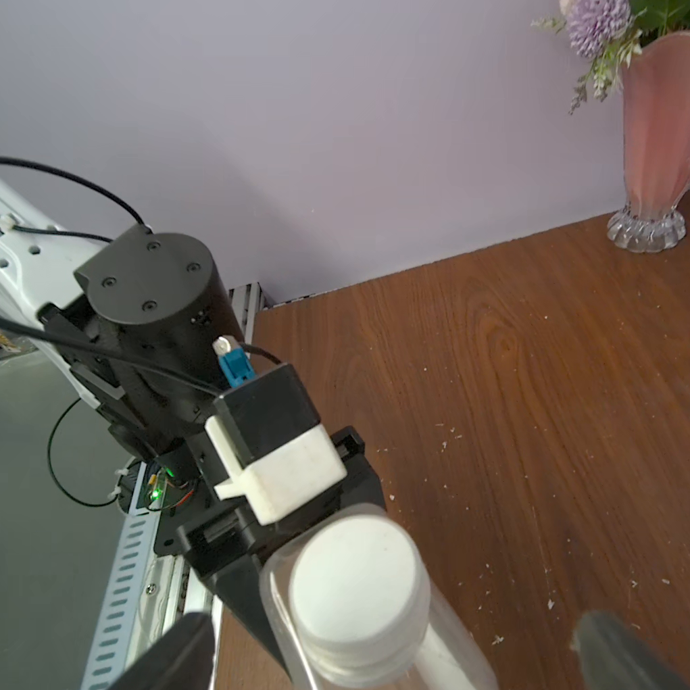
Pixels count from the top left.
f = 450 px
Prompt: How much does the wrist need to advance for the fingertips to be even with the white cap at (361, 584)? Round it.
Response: 0.02 m

